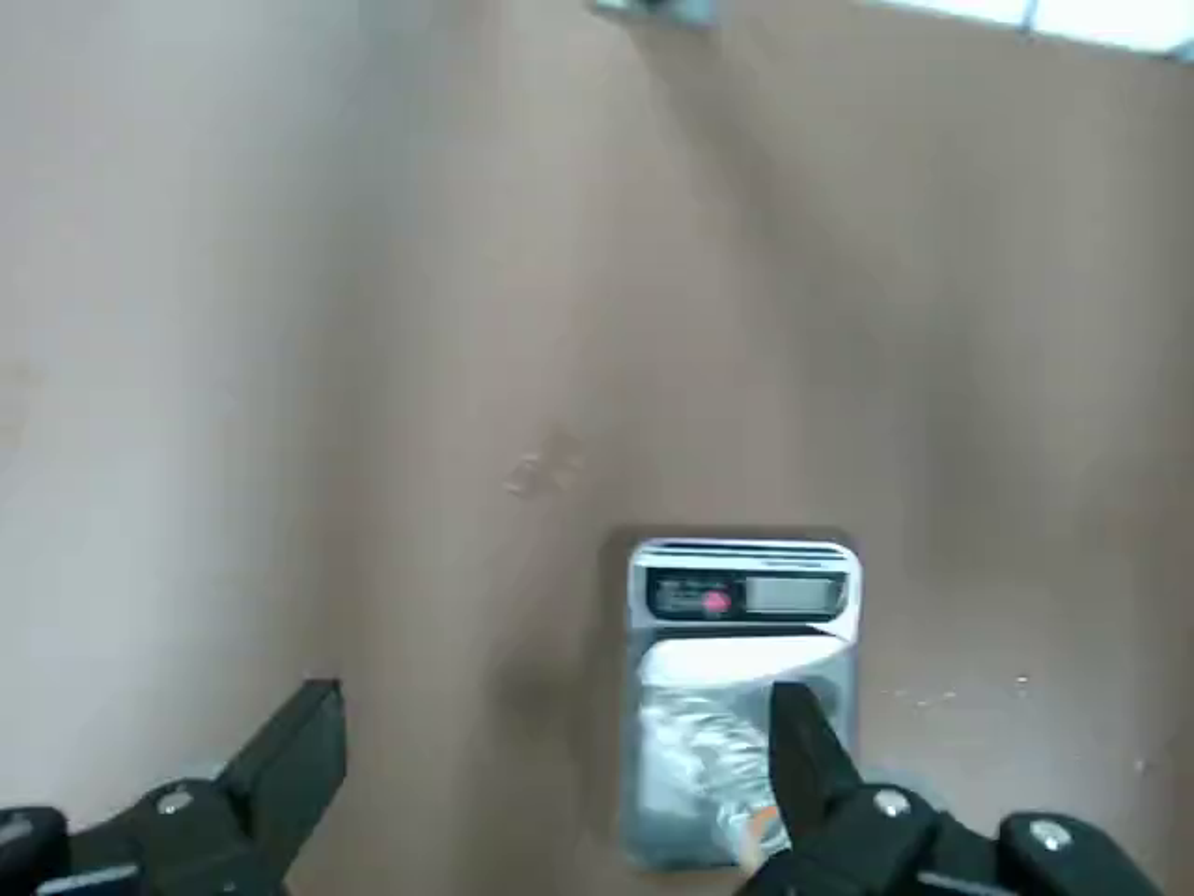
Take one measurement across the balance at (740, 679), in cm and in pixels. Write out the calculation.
Actual span ≈ 20.5 cm
Edge pixels: (734, 862), (745, 534)
Span in pixels = √((745 - 734)² + (862 - 534)²) = 328 px
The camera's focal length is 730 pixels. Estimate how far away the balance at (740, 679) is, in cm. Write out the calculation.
Distance = focal length · actual span / span in pixels = 730 · 20.5 / 328 = 45.6 cm
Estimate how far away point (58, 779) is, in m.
0.401
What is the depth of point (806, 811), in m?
0.116
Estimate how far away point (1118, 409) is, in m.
0.512
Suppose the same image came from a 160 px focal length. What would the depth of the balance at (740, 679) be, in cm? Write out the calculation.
Distance = focal length · actual span / span in pixels = 160 · 20.5 / 328 = 10.0 cm
